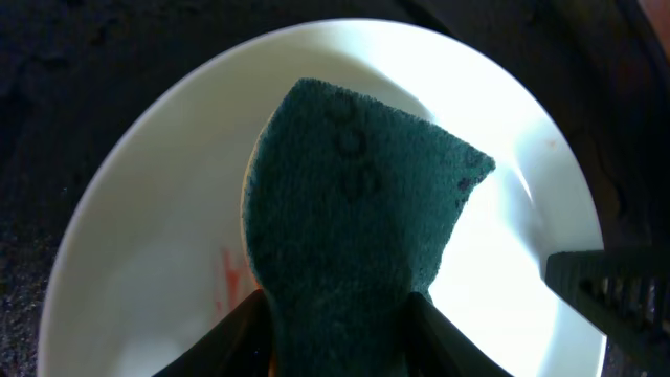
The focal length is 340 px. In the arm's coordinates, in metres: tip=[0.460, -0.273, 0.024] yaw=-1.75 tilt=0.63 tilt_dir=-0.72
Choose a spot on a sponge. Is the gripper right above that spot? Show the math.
Sponge: at (356, 209)
Spot straight below the gripper: (334, 310)
Error right in the image ≈ 0.000 m
Error up in the image ≈ 0.027 m
Image right, in the arm's axes = (cos(yaw), sin(yaw)) = (cos(-1.75), sin(-1.75)) = (-0.178, -0.984)
Image up, in the arm's axes = (-sin(yaw), cos(yaw)) = (0.984, -0.178)
Move = error right × image right + error up × image up = 0.000 × (-0.178, -0.984) + 0.027 × (0.984, -0.178) = (0.027, -0.005) m
Target = tip + move = (0.460, -0.273) + (0.027, -0.005) = (0.487, -0.278) m
Distance to move = √(0.027² + (-0.005)²) = 0.027 m
Lined up (within 0.02 m)? 0.027 ≥ 0.02, so no
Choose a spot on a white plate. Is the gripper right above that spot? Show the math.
White plate: at (136, 240)
Spot straight below the gripper: (334, 310)
Error right in the image ≈ -0.054 m
Error up in the image ≈ 0.018 m
Image right, in the arm's axes = (cos(yaw), sin(yaw)) = (cos(-1.75), sin(-1.75)) = (-0.178, -0.984)
Image up, in the arm's axes = (-sin(yaw), cos(yaw)) = (0.984, -0.178)
Move = error right × image right + error up × image up = -0.054 × (-0.178, -0.984) + 0.018 × (0.984, -0.178) = (0.027, 0.050) m
Target = tip + move = (0.460, -0.273) + (0.027, 0.050) = (0.487, -0.223) m
Distance to move = √(0.027² + 0.050²) = 0.057 m
Lined up (within 0.02 m)? 0.057 ≥ 0.02, so no
